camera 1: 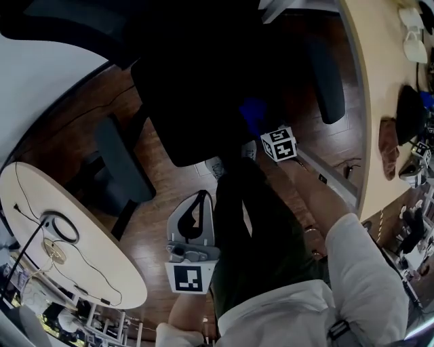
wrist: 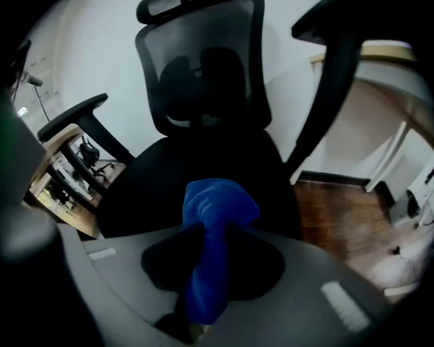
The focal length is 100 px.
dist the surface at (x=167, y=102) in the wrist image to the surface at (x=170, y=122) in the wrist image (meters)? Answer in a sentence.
The direct distance between the surface at (x=167, y=102) in the wrist image and the surface at (x=170, y=122) in the wrist image works out to 0.089 meters.
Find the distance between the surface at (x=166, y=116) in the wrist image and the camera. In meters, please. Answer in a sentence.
The depth at the surface at (x=166, y=116) in the wrist image is 0.390 meters.
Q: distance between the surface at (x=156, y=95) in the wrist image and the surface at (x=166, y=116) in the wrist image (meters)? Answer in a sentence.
The distance of the surface at (x=156, y=95) in the wrist image from the surface at (x=166, y=116) in the wrist image is about 0.099 meters.
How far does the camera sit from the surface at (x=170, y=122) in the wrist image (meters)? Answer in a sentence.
The depth of the surface at (x=170, y=122) in the wrist image is 0.414 meters.
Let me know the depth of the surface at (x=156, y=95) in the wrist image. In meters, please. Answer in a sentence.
The z-distance from the camera to the surface at (x=156, y=95) in the wrist image is 0.321 meters.
